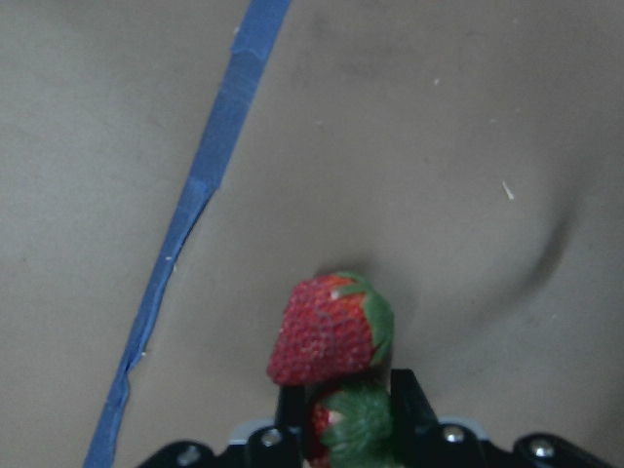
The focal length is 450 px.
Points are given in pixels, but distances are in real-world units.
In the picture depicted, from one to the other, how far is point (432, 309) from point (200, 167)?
8.8 centimetres

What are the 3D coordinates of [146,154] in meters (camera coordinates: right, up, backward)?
(-0.050, 0.024, -0.135)

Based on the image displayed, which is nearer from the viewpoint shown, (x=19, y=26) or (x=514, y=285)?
(x=19, y=26)

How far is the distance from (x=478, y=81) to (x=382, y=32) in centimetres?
3.2

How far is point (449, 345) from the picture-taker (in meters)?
0.156

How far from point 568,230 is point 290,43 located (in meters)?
0.106

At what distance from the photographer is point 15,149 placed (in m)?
0.133

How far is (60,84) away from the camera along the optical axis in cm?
12.9

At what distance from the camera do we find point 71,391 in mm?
155

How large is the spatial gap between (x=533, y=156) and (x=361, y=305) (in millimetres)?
72

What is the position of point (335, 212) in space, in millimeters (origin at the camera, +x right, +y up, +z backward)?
(7, 7, -142)

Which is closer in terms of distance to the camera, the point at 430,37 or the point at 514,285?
the point at 430,37

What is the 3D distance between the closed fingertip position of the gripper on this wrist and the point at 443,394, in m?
0.034

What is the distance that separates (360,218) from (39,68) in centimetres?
10.3

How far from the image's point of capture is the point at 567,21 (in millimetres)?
130

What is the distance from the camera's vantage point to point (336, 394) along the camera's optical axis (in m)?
0.137

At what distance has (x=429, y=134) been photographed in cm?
13.7

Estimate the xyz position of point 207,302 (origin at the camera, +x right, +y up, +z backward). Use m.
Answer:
(-0.035, -0.022, -0.148)

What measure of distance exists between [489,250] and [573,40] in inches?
2.61

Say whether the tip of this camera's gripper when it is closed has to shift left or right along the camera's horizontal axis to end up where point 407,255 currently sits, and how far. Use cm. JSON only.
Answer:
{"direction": "right", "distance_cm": 1.8}

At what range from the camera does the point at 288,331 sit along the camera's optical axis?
0.132 metres

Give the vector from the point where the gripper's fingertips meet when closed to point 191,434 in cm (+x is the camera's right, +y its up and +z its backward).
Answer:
(-5.6, -1.3, -0.1)

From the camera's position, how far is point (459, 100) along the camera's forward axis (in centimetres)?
13.5
